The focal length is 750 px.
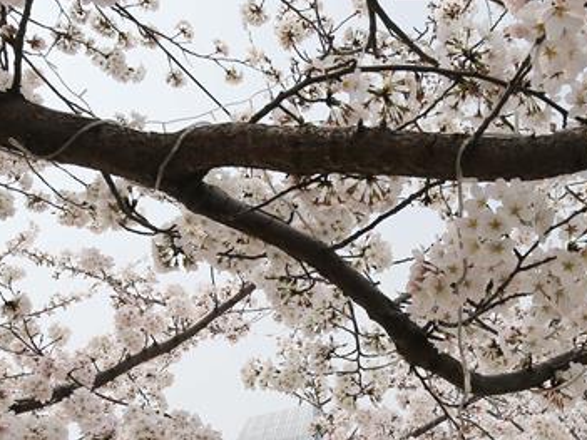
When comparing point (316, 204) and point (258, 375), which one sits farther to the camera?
point (258, 375)

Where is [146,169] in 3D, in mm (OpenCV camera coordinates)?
(-481, -155, 2676)

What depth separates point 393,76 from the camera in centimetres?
374

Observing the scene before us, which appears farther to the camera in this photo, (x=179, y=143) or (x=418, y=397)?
(x=418, y=397)

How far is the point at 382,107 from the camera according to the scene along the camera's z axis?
328cm

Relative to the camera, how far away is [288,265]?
361 centimetres

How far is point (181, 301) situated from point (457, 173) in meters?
4.90

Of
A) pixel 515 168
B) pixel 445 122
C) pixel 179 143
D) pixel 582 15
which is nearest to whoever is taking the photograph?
pixel 582 15

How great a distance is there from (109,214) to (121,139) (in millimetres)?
1098

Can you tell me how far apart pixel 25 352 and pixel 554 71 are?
494 centimetres

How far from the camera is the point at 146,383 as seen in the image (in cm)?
756

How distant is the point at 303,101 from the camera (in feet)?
10.8

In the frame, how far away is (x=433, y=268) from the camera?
2447 millimetres

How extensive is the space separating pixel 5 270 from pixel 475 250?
5852mm

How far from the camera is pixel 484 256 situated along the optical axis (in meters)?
2.29

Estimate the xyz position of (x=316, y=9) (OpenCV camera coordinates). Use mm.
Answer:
(166, -1212, 4640)

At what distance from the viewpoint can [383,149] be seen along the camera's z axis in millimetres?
2302

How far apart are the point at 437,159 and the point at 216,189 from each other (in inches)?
40.7

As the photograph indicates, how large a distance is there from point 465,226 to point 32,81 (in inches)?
158

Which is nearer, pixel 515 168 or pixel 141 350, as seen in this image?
pixel 515 168

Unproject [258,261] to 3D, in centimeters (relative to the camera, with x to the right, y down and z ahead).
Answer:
(-16, 22, 372)

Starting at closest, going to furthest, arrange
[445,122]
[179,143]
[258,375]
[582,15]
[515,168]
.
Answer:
[582,15]
[515,168]
[179,143]
[445,122]
[258,375]

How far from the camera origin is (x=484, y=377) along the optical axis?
3016 millimetres
